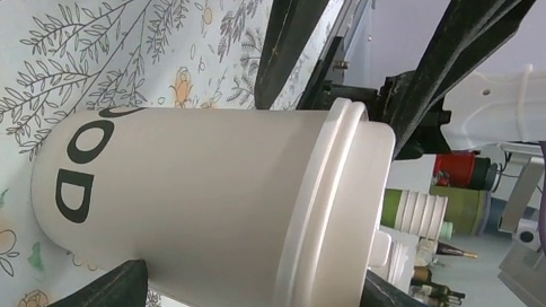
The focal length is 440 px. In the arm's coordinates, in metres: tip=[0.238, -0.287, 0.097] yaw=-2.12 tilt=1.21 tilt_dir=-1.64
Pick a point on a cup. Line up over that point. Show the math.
Cup: pixel (249, 210)
Where the gripper would land: (55, 226)
Gap right in the picture ≈ -0.014 m, after correcting for the viewing angle (in raw pixels, the point is right of the landing spot)
Gap up in the picture ≈ 0.029 m
Picture right, in the arm's axes = (cos(yaw), sin(yaw)) = (cos(-2.12), sin(-2.12)) = (-0.522, -0.853)
Picture up, in the arm's axes = (-sin(yaw), cos(yaw)) = (0.853, -0.522)
Move = gap right * picture right + gap up * picture up = -0.014 * (-0.522, -0.853) + 0.029 * (0.853, -0.522) = (0.032, -0.003) m
Goal = tip + move = (0.238, -0.287) + (0.032, -0.003) = (0.270, -0.290) m
Distance to move = sqrt(0.032^2 + (-0.003)^2) = 0.032 m
Already lined up (within 0.02 m)? 0.032 >= 0.02, so no
